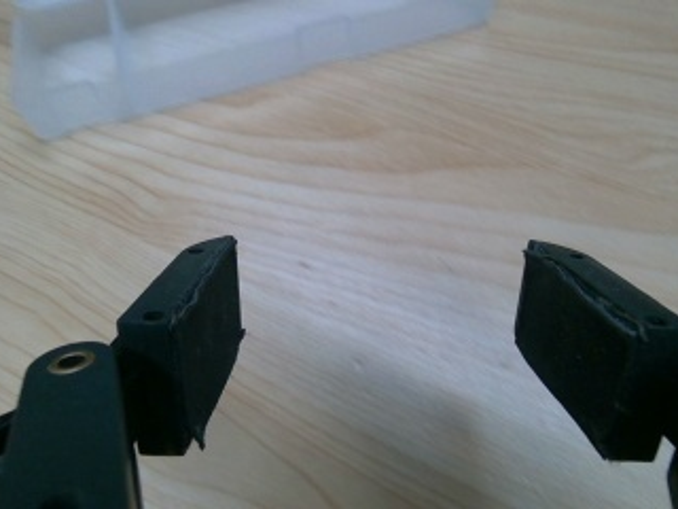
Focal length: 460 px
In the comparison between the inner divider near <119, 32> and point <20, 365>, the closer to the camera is point <20, 365>.
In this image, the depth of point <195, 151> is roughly 18.4 cm.
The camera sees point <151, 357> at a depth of 6.9 cm.
